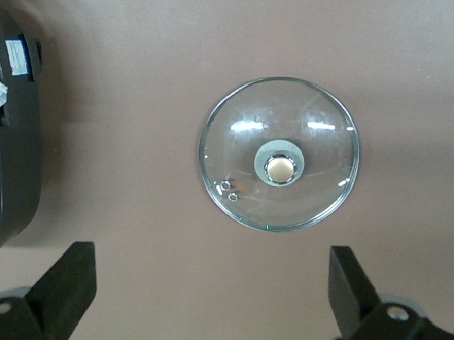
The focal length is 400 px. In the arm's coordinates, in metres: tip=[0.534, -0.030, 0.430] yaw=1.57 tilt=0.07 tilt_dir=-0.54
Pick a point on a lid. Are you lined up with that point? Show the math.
Lid: pixel (280, 156)
Spot straight below the gripper: (241, 116)
Error right in the picture ≈ 0.055 m
Error up in the picture ≈ -0.050 m
Picture right, in the arm's axes = (cos(yaw), sin(yaw)) = (cos(1.57), sin(1.57)) = (0.001, 1.000)
Picture up, in the arm's axes = (-sin(yaw), cos(yaw)) = (-1.000, 0.001)
Move = error right × picture right + error up × picture up = 0.055 × (0.001, 1.000) + (-0.050) × (-1.000, 0.001) = (0.050, 0.055) m
Target = tip + move = (0.534, -0.030) + (0.050, 0.055) = (0.584, 0.025) m
Distance to move = √(0.050² + 0.055²) = 0.074 m
Lined up (within 0.02 m)? 0.074 ≥ 0.02, so no
